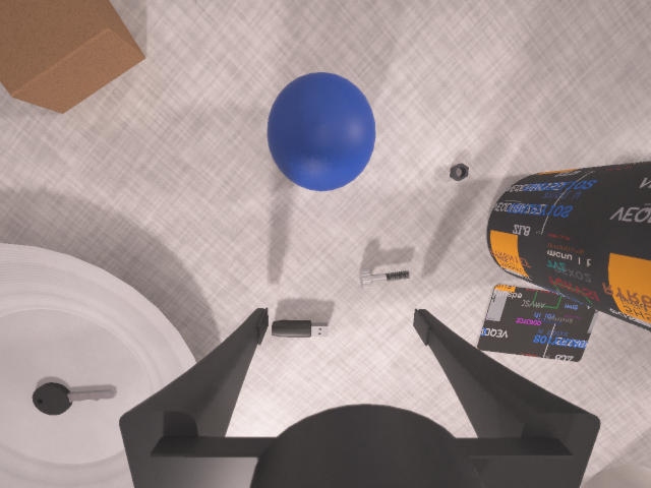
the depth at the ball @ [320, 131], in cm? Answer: 10 cm.
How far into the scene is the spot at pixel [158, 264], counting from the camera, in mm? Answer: The camera is 170 mm from the spot at pixel [158, 264].
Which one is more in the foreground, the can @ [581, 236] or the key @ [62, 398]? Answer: It looks like the can is nearer.
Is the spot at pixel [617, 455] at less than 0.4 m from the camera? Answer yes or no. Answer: Yes
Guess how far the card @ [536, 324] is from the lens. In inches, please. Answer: 7 in, roughly.
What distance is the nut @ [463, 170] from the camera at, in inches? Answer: The camera is 6 in from the nut @ [463, 170].
